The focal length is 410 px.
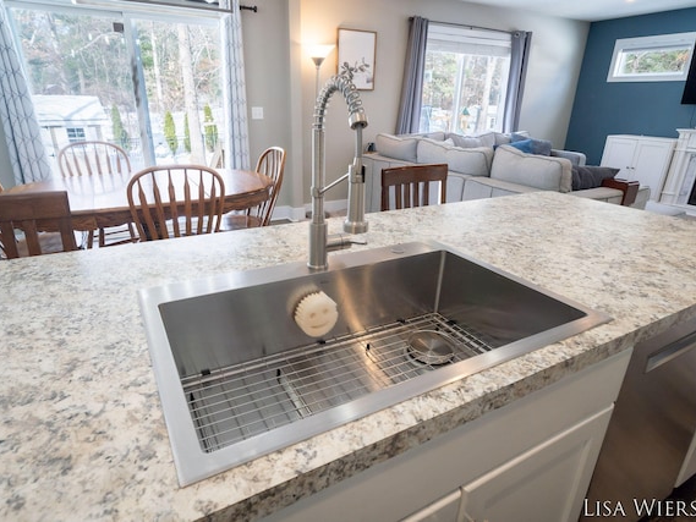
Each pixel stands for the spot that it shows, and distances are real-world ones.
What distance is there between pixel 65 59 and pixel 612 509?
4.50 m

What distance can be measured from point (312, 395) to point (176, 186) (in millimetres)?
1982

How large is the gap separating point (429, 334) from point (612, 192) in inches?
123

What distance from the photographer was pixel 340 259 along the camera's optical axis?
1.05 metres

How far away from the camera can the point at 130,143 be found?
12.6 ft

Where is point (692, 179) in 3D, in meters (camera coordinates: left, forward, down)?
(-4.45, 5.29, -1.06)

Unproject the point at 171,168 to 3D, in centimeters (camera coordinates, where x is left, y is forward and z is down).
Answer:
(88, 203, -46)

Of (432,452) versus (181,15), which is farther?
(181,15)

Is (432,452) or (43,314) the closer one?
(432,452)

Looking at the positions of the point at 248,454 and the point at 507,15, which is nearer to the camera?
the point at 248,454

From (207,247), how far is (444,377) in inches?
30.2

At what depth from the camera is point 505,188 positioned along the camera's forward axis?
318 centimetres

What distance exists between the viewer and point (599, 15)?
5851mm

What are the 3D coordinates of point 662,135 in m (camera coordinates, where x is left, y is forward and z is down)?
(-4.38, 5.72, -1.76)

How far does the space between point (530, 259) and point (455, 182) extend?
2.63 m

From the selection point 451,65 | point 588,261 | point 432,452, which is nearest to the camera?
point 432,452

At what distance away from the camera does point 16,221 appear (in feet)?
3.88

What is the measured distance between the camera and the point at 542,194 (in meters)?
1.92

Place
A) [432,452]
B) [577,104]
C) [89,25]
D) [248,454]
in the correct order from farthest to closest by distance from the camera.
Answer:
1. [577,104]
2. [89,25]
3. [432,452]
4. [248,454]

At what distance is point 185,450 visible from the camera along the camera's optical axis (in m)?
0.49

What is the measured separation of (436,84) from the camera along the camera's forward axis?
549cm

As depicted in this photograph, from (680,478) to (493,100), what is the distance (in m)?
5.74

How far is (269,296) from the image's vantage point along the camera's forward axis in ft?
3.06
